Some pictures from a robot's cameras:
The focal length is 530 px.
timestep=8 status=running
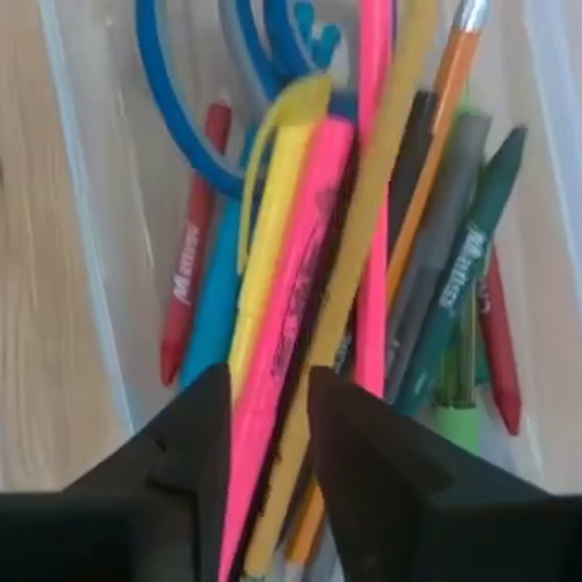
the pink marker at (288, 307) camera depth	0.133 m
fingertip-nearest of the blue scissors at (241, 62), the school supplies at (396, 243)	The school supplies
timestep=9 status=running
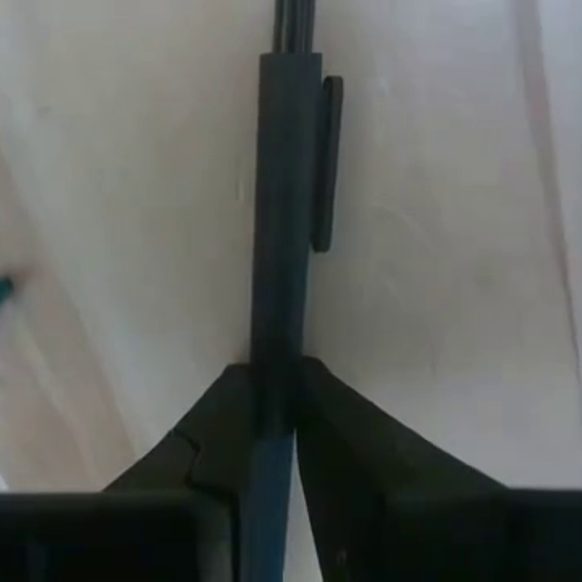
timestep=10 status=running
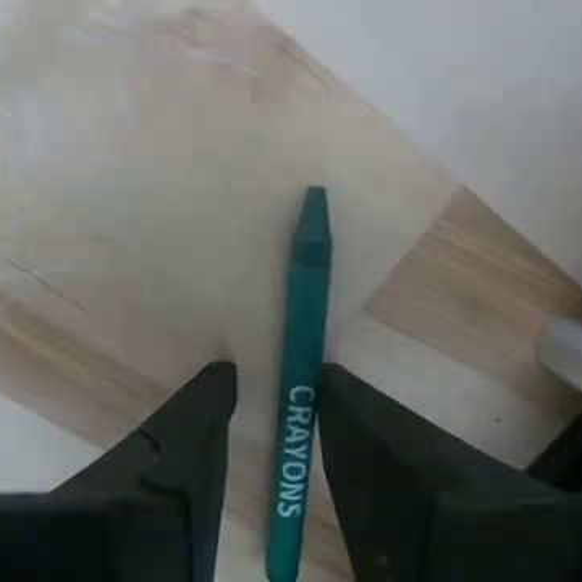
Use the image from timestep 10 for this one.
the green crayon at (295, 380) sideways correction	Right by 0.004 m
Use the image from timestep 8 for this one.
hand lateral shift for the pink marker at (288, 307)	Right by 0.006 m
